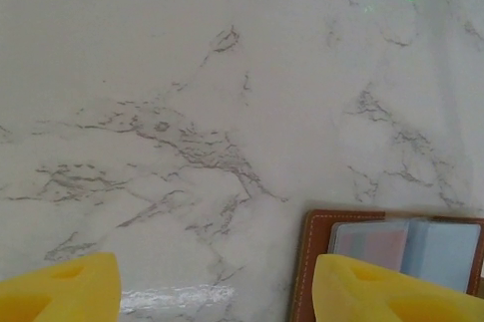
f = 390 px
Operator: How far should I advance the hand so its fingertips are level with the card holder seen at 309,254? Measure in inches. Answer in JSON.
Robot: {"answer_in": 2.8}
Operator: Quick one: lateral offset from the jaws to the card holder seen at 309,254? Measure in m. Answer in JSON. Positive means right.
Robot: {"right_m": 0.044}
